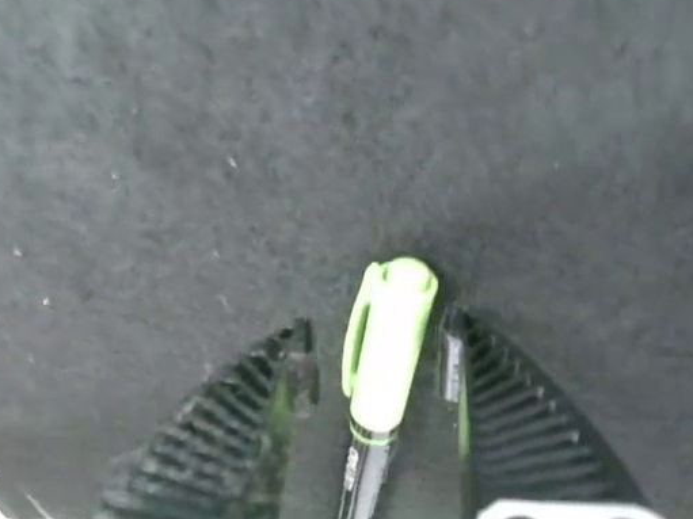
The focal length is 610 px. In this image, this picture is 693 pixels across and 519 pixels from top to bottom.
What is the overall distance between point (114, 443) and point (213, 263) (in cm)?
7.4

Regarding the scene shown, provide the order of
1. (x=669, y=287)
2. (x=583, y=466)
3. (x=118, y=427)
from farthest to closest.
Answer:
(x=118, y=427), (x=669, y=287), (x=583, y=466)

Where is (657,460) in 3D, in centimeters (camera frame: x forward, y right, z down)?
(13.5, 6.9, 4.5)

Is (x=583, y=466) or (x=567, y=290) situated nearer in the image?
(x=583, y=466)

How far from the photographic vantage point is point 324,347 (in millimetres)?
138

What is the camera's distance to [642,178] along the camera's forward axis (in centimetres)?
10.3

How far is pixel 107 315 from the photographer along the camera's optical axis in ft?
0.480

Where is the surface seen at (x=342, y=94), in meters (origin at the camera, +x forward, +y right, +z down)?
(0.106, -0.001, -0.029)

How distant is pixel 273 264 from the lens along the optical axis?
12.8cm

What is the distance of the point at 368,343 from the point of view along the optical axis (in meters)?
0.129

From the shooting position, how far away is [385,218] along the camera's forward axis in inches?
4.61

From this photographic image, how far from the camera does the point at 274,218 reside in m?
0.122

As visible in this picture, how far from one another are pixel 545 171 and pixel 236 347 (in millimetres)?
79

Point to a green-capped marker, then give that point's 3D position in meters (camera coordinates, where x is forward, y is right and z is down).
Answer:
(387, 329), at (0.124, 0.008, 0.014)

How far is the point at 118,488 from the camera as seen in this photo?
8.7cm

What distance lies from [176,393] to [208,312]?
3.0 cm

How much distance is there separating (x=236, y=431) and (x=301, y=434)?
6.4cm

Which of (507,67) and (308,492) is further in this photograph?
(308,492)
